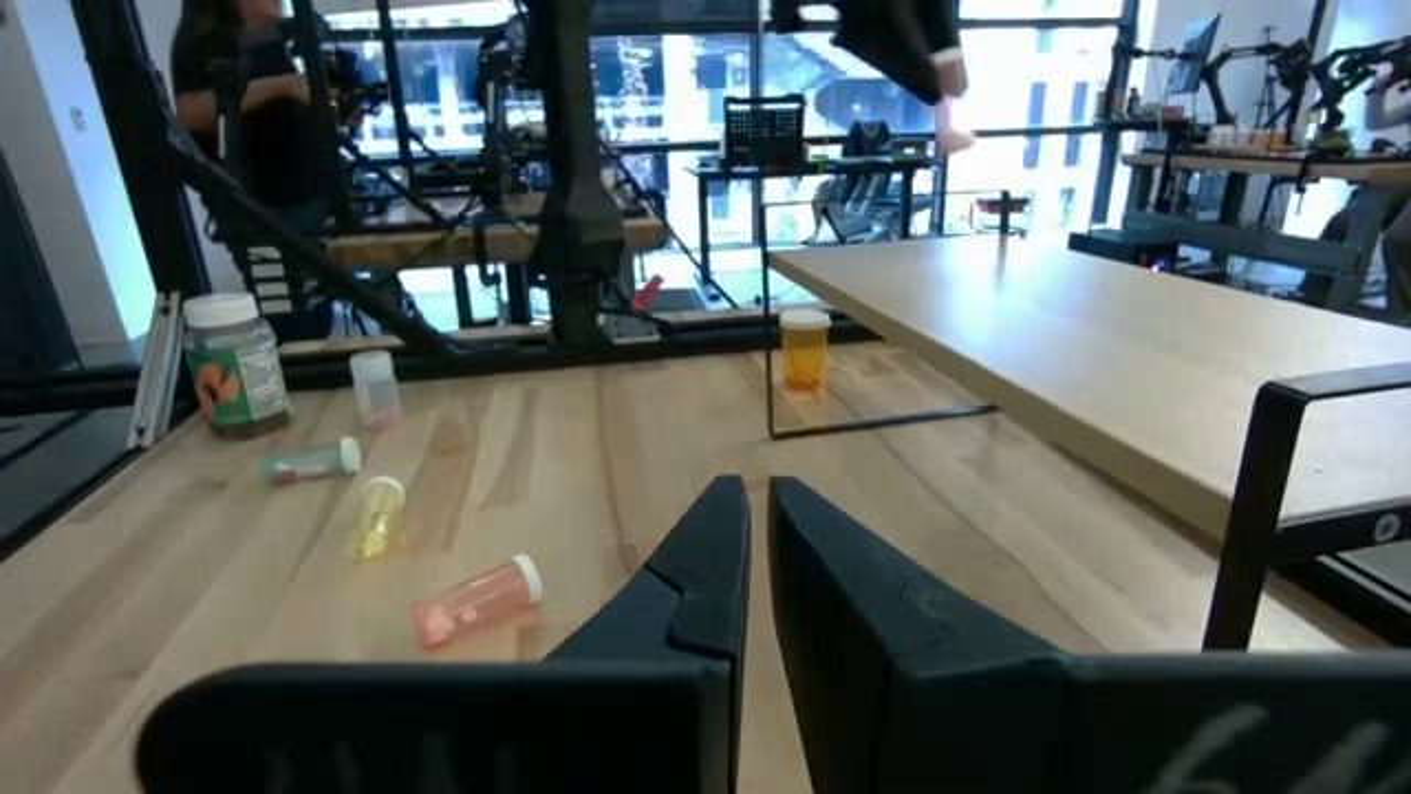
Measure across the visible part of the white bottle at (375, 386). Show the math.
Physical span ≈ 6.7 cm
Endpoints: (369, 351), (384, 429)
Span in pixels = sqrt((384 - 369)^2 + (429 - 351)^2) = 79 px
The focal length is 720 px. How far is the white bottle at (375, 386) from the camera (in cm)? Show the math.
Depth = focal length * physical span / span in pixels = 720 * 6.7 / 79 = 61.1 cm
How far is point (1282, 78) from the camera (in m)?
3.112
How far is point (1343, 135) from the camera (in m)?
2.700
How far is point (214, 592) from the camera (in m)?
0.395
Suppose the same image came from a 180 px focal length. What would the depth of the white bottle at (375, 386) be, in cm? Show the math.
Depth = focal length * physical span / span in pixels = 180 * 6.7 / 79 = 15.3 cm
